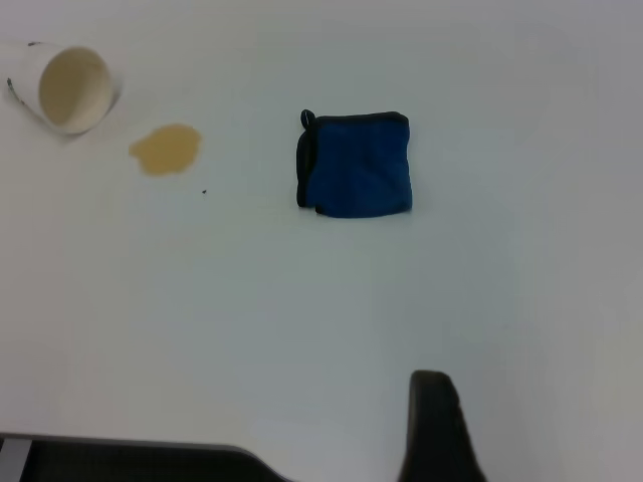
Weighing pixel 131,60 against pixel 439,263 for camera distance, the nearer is pixel 439,263.
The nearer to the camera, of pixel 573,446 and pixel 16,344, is pixel 573,446.
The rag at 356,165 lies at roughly 59.3 cm from the camera.
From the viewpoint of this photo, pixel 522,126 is 62.1 cm away.
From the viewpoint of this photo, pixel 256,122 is 65.2 cm away.
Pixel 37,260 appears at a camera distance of 58.0 cm.
